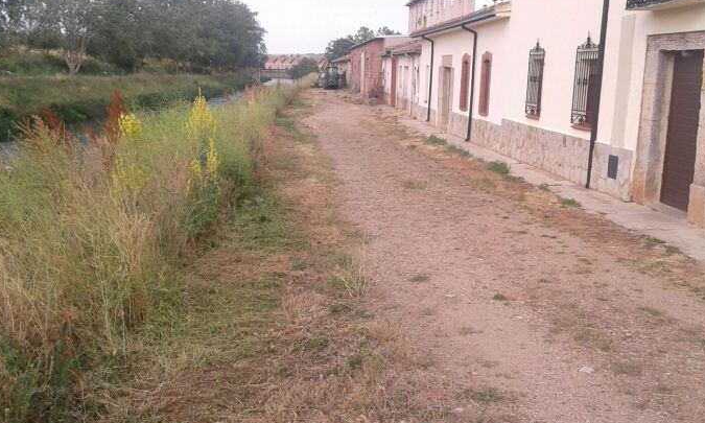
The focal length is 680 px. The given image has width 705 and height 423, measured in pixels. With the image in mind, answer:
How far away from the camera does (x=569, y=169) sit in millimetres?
11991

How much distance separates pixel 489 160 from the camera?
1494cm

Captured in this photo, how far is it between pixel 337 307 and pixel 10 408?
2600 millimetres

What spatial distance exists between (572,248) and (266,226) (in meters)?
3.45

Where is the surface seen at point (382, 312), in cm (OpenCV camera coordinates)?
(24, 79, 531)

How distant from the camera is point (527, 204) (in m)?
10.0

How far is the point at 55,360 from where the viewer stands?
3.81 metres

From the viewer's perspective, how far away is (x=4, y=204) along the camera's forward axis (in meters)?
5.91

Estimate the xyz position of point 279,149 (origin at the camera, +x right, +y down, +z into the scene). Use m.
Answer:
(-1.74, -1.47, 16.15)

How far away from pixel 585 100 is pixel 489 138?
18.0 ft

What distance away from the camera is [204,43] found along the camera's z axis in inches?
2509

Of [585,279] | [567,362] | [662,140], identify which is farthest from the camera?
[662,140]

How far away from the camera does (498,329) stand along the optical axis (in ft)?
16.4

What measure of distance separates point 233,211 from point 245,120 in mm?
6050

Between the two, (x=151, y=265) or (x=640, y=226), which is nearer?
(x=151, y=265)

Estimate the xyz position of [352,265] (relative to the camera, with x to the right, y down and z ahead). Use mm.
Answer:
(0, 516, 6449)

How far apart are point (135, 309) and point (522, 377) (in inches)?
105

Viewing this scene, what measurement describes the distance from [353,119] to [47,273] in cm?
2396

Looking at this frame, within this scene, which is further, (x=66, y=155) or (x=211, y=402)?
(x=66, y=155)

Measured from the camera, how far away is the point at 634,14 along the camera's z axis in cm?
977

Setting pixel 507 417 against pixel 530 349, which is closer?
pixel 507 417

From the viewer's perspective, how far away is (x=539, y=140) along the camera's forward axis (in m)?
13.5

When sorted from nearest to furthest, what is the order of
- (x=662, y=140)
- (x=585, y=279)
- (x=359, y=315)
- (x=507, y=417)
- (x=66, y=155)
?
1. (x=507, y=417)
2. (x=359, y=315)
3. (x=585, y=279)
4. (x=66, y=155)
5. (x=662, y=140)
